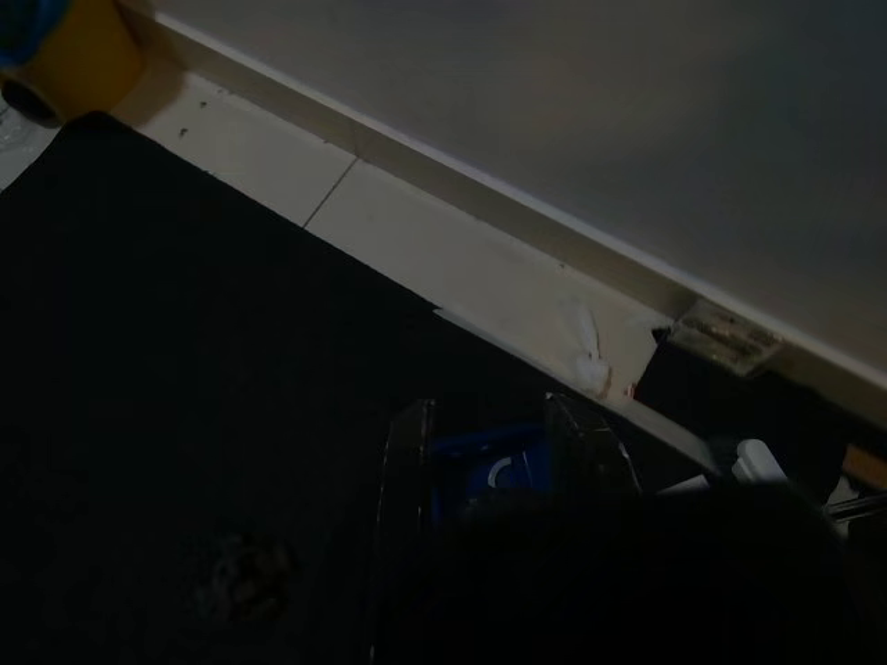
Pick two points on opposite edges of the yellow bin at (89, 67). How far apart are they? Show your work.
Actual span ≈ 13.2 cm
Edge pixels: (51, 32), (121, 97)
Span in pixels = sqrt((121 - 51)^2 + (97 - 32)^2) = 96 px
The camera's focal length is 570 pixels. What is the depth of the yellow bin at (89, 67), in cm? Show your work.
Depth = focal length * actual span / span in pixels = 570 * 13.2 / 96 = 78.4 cm
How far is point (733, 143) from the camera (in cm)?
50.4
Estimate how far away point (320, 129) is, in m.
0.86
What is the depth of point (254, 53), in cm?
79.7
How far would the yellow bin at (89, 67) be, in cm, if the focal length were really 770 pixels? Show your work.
Depth = focal length * actual span / span in pixels = 770 * 13.2 / 96 = 105.9 cm
